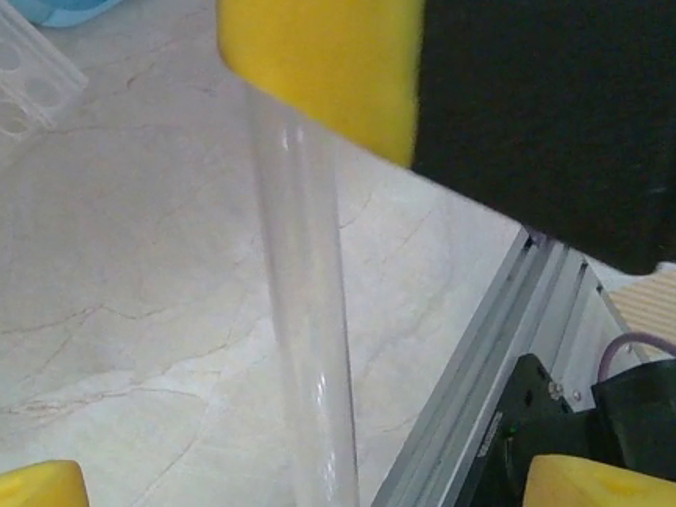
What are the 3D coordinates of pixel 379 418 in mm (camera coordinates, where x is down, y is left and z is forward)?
(91, -23, 342)

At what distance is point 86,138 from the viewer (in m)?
0.274

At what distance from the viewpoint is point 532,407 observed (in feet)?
1.469

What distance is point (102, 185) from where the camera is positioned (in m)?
0.270

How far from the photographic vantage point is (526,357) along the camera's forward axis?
47.1 cm

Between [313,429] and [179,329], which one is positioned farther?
[313,429]

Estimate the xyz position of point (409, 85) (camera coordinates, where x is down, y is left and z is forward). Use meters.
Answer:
(-0.020, -0.008, 0.072)

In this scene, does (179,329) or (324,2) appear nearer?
(324,2)

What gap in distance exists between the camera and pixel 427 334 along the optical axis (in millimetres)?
406

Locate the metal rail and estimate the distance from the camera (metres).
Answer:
[434, 476], 0.357 metres

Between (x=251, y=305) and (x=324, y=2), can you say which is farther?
(x=251, y=305)

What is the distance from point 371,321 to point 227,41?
290 mm

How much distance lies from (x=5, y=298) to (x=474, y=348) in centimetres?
31.6

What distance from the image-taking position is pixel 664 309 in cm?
64.4

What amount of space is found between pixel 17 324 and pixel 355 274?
20.3 centimetres

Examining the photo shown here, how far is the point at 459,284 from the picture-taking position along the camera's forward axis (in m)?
0.459

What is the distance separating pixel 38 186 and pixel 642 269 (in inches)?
9.37

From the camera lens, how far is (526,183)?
0.072 metres
